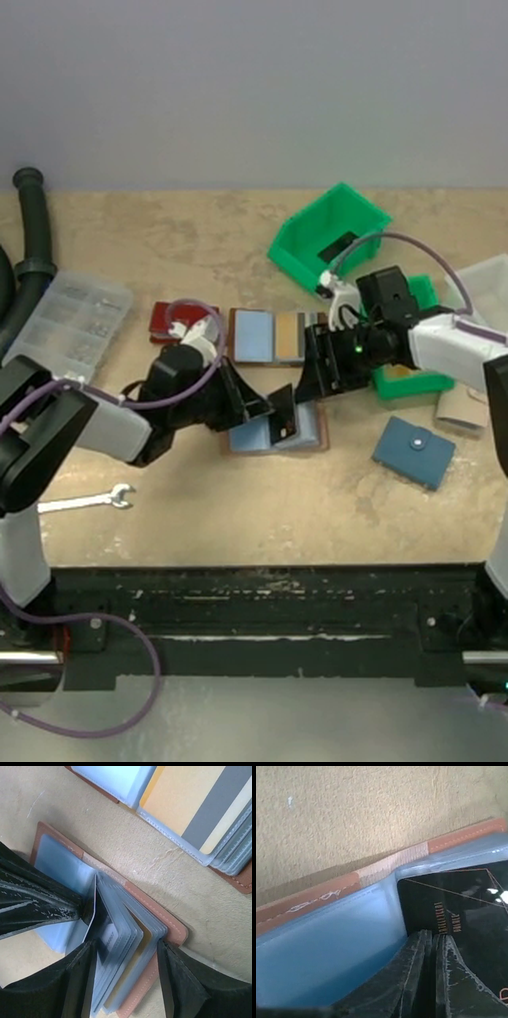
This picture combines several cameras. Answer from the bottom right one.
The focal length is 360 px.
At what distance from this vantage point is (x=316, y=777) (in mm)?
125

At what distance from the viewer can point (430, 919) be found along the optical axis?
147mm

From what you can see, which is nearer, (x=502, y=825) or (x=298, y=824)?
(x=298, y=824)

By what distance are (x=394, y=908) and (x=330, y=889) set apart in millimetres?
28

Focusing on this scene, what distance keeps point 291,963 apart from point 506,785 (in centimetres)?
15.6

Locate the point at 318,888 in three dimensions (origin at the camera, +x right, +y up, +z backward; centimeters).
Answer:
(-2.1, 0.1, -13.0)

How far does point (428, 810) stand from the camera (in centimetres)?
16.0

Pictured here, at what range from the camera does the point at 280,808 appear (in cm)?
11.9

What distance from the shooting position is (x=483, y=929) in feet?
0.468

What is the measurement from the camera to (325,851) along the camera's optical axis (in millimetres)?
130

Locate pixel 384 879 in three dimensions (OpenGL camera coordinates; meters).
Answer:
(0.002, 0.005, -0.146)

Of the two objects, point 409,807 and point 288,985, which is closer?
point 288,985

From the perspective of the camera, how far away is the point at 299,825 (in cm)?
12.3

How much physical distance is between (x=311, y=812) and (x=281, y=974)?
0.175ft

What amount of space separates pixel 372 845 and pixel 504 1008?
0.089 meters

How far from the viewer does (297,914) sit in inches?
4.96

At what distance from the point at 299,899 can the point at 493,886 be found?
73 millimetres

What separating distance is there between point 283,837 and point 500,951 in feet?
0.305

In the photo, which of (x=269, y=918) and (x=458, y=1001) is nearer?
(x=458, y=1001)

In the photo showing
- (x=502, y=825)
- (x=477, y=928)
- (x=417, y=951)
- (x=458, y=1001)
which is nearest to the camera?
(x=458, y=1001)

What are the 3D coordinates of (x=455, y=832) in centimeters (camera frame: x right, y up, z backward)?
(3.7, 2.9, -17.4)

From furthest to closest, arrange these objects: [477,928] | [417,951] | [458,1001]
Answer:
[477,928]
[417,951]
[458,1001]

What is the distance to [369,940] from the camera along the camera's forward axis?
140mm
